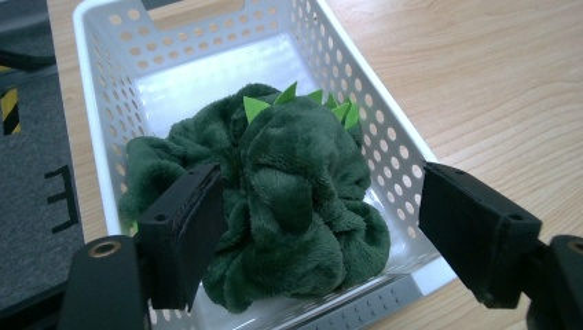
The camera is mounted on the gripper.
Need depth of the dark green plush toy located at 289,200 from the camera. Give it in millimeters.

133 millimeters.

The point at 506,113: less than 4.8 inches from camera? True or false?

False.

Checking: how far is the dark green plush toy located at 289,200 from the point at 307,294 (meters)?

0.055 meters.

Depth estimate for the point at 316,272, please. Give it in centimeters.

13.9 centimeters.

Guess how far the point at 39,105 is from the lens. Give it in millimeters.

972 millimeters.

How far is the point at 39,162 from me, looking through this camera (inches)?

35.2 inches.

